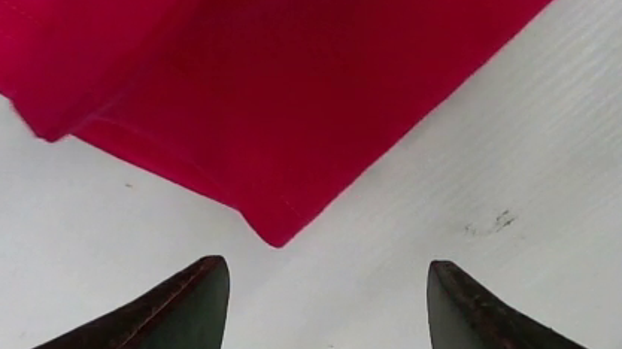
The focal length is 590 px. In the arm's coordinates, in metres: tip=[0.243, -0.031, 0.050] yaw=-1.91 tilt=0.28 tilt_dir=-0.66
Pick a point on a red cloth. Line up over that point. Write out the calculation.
Red cloth: pixel (240, 12)
Where the gripper would land: (320, 199)
Offset right in the picture ≈ -0.018 m
Offset up in the picture ≈ 0.058 m
Picture right, in the arm's axes = (cos(yaw), sin(yaw)) = (cos(-1.91), sin(-1.91)) = (-0.333, -0.943)
Picture up, in the arm's axes = (-sin(yaw), cos(yaw)) = (0.943, -0.333)
Move = offset right * picture right + offset up * picture up = -0.018 * (-0.333, -0.943) + 0.058 * (0.943, -0.333) = (0.061, -0.002) m
Goal = tip + move = (0.243, -0.031) + (0.061, -0.002) = (0.304, -0.033) m
Length of the move = sqrt(0.061^2 + (-0.002)^2) = 0.061 m
Already lined up (within 0.02 m)? 0.061 >= 0.02, so no
